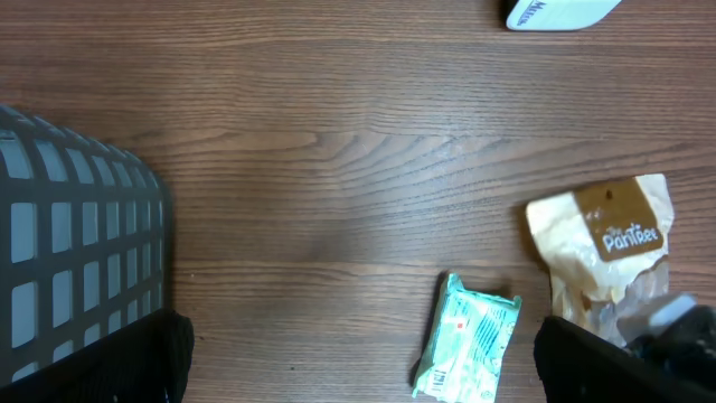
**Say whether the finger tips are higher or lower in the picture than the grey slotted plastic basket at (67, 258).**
lower

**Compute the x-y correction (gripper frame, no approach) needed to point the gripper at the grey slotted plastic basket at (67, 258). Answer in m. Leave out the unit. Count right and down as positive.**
-0.146, 0.033

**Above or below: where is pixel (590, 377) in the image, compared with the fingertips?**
below

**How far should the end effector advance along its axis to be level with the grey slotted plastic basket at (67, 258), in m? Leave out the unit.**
0.079

